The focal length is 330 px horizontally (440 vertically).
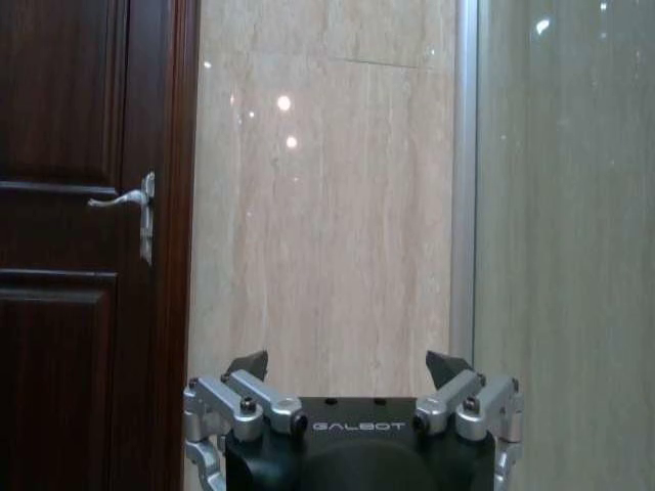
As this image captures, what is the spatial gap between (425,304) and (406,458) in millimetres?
562

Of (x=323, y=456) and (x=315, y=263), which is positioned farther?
(x=315, y=263)

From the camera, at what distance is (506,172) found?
0.65 metres

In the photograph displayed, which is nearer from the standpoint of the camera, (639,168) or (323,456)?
(323,456)

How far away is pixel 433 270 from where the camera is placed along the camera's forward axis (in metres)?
0.66

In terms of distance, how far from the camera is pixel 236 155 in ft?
2.07

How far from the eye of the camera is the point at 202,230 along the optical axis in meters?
0.62

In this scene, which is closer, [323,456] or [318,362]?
[323,456]

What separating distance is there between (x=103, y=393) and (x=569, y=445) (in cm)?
97.3

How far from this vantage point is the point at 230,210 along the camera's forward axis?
2.059ft

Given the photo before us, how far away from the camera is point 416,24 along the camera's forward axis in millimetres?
670

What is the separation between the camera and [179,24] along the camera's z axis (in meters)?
0.62

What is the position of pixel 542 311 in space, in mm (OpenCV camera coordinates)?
(430, 96, 666)

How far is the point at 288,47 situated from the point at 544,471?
0.82 meters

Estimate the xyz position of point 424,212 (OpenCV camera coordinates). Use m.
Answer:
(0.185, -0.055, 0.658)

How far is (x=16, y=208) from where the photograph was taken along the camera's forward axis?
689mm

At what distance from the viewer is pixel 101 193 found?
0.70 meters

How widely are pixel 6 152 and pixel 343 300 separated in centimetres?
74.6

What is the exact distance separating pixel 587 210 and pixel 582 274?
10.2cm

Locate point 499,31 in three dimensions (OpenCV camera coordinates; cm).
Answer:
(33.6, -32.6, 65.4)

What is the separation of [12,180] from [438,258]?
89.6cm
